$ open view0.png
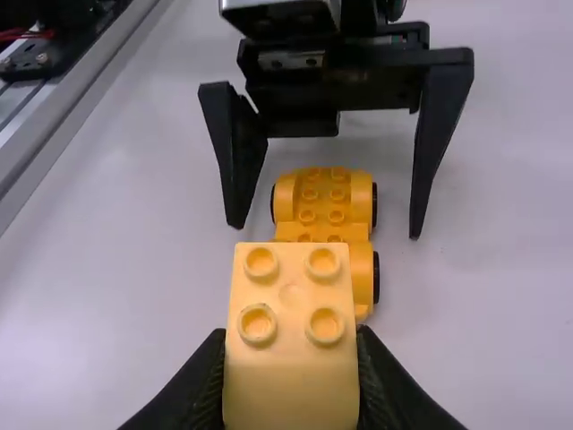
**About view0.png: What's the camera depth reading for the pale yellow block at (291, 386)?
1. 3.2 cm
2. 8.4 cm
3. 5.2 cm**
2

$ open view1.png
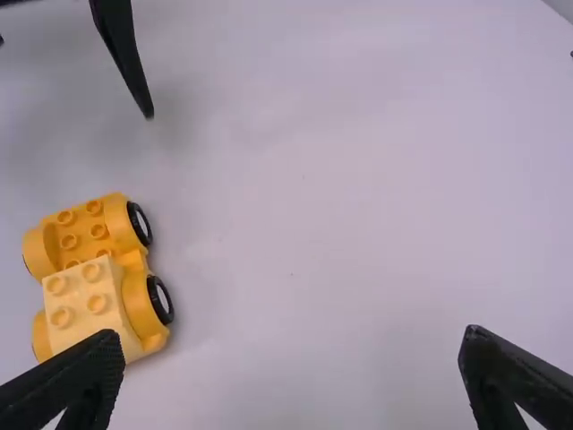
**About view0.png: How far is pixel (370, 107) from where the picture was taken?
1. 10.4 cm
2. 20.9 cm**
2

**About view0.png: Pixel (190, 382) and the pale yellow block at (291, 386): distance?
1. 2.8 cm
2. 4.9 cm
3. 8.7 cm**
1

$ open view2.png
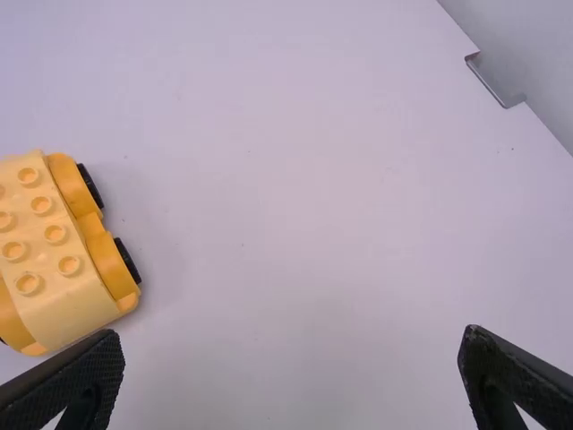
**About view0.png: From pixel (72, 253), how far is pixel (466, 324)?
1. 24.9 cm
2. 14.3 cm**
1

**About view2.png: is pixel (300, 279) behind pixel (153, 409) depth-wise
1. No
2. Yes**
2

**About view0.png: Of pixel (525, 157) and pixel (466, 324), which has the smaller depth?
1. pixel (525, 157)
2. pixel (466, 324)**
2

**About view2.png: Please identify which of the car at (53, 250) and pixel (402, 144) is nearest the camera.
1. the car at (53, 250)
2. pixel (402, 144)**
1

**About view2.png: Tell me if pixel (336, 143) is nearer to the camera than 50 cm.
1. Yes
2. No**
1

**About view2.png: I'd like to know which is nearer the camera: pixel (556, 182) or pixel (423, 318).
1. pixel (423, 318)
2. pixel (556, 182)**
1

